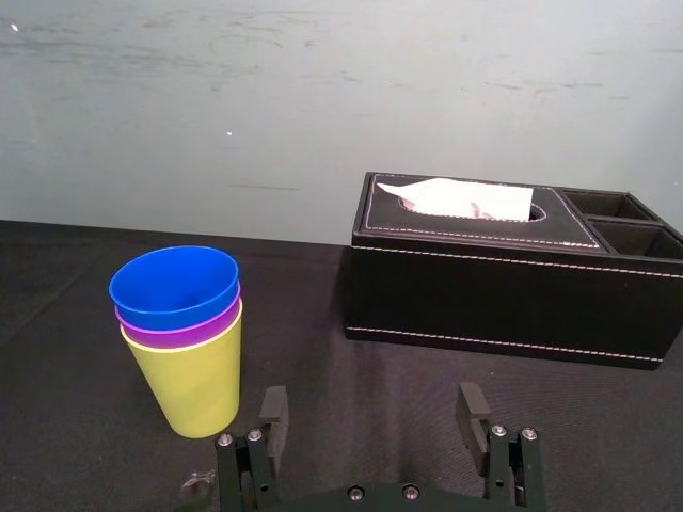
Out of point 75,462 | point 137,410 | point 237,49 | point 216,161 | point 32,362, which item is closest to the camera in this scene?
point 75,462

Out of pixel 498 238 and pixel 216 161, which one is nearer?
pixel 498 238

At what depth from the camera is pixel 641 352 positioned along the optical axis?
12.22 inches

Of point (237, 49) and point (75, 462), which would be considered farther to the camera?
point (237, 49)

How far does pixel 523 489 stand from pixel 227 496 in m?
0.095

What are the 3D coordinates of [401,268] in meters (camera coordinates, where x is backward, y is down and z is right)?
(-0.295, 0.004, 0.039)

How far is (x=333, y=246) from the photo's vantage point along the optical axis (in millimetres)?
460

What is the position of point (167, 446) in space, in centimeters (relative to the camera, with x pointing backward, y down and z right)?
(-25.0, 11.0, -10.7)

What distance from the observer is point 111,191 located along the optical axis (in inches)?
29.81

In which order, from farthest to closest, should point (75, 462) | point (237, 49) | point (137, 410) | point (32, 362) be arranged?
point (237, 49), point (32, 362), point (137, 410), point (75, 462)

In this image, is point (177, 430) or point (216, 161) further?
point (216, 161)

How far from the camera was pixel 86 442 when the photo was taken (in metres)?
0.251

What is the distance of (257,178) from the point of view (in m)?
0.712

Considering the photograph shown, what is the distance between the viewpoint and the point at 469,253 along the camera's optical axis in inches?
11.13

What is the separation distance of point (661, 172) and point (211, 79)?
2.294 ft

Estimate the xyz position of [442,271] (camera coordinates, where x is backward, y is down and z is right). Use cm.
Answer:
(-29.3, 0.6, 6.7)

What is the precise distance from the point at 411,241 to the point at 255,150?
1.565 ft

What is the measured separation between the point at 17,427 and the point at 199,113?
53.2 cm

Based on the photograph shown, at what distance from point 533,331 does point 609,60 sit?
0.465 m

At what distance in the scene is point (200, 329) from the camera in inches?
8.08

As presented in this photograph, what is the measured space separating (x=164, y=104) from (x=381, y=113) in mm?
344

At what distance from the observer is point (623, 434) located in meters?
0.269

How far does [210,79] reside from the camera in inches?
25.07
